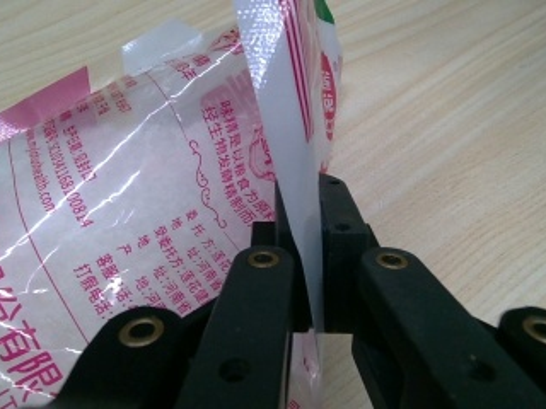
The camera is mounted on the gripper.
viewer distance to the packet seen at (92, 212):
13 cm
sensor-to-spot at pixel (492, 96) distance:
16 cm
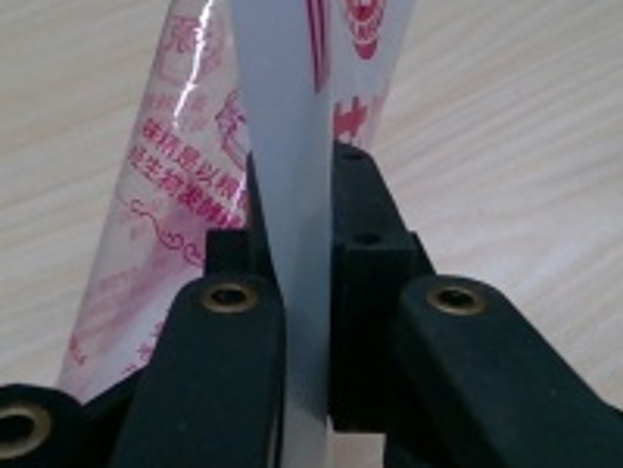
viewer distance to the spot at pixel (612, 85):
31 cm
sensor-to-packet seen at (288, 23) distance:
7 cm
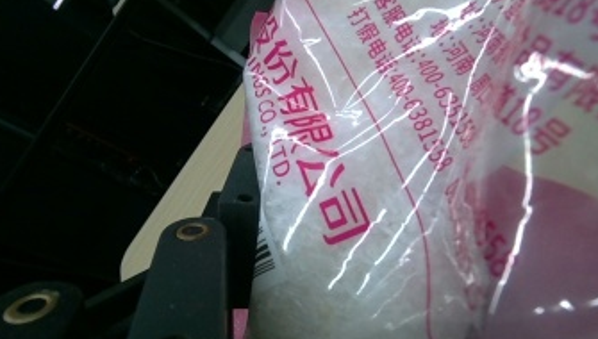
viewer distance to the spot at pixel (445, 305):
7 cm
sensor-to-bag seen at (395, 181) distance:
8 cm
